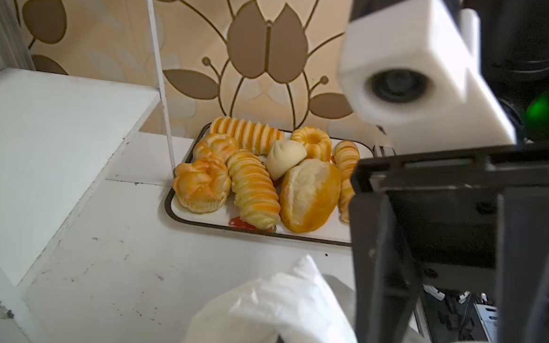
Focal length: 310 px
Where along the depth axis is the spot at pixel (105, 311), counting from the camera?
About 38.4 centimetres

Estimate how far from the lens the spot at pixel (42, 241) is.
About 25.3 centimetres

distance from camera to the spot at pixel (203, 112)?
About 68.3 centimetres

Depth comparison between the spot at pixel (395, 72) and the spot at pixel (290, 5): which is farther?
The spot at pixel (290, 5)

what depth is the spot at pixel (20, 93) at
About 39.6 centimetres

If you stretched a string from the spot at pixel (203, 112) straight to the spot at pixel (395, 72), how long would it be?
About 62.5 centimetres

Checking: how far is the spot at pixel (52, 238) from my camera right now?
About 25.6 centimetres

